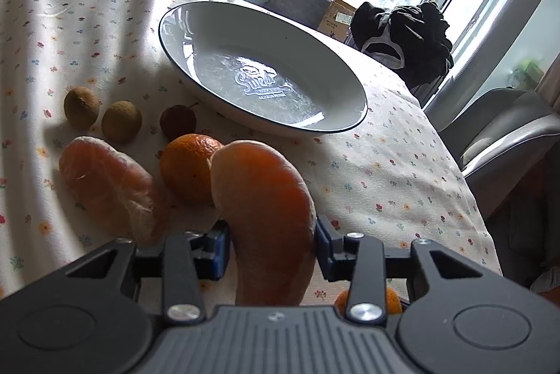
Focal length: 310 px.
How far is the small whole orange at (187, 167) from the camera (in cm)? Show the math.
True span ≈ 3.8 cm
Endpoints: (182, 200), (194, 133)
Span in pixels = √((194 - 182)² + (200 - 133)²) = 68 px
Distance from the camera = focal length · true span / span in pixels = 310 · 3.8 / 68 = 17.3 cm
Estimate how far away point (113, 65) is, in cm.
23.5
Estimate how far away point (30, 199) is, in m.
0.126
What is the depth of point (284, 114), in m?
0.279
